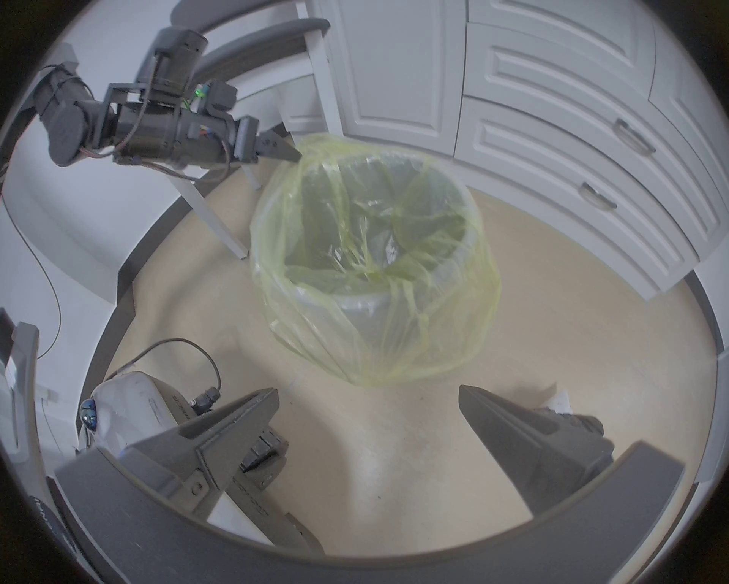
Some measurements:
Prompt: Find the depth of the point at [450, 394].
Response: About 30.0 cm

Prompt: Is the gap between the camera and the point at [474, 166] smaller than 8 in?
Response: No

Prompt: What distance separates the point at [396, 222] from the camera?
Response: About 28.1 cm

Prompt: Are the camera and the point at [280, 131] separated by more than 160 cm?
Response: No

